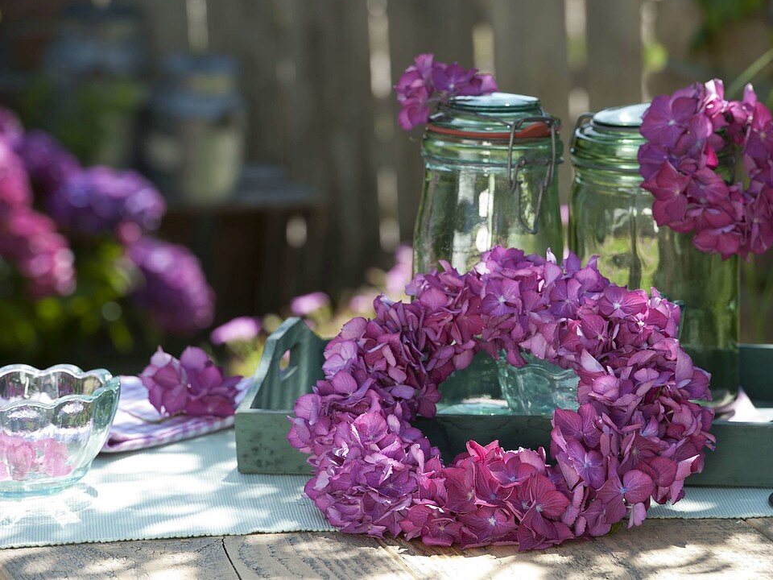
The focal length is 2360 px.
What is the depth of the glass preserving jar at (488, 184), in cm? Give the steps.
Edge pixels: (462, 96), (462, 273)
Real size ≈ 13.7 cm
Size in the image = 273 - 96 = 177 px
Distance = focal length × real size / size in the image = 2360 × 13.7 / 177 = 182.7 cm
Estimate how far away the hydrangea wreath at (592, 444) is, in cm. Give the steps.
Edge pixels: (291, 418), (713, 418)
Real size ≈ 30.2 cm
Size in the image = 713 - 291 = 422 px
Distance = focal length × real size / size in the image = 2360 × 30.2 / 422 = 168.9 cm
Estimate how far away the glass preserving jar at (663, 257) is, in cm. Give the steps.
Edge pixels: (576, 122), (733, 401)
Real size ≈ 25.1 cm
Size in the image = √((733 - 576)² + (401 - 122)²) = 320 px
Distance = focal length × real size / size in the image = 2360 × 25.1 / 320 = 185.1 cm
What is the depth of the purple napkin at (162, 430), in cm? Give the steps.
Edge pixels: (101, 451), (253, 379)
Real size ≈ 13.6 cm
Size in the image = √((253 - 101)² + (451 - 379)²) = 168 px
Distance = focal length × real size / size in the image = 2360 × 13.6 / 168 = 191.0 cm
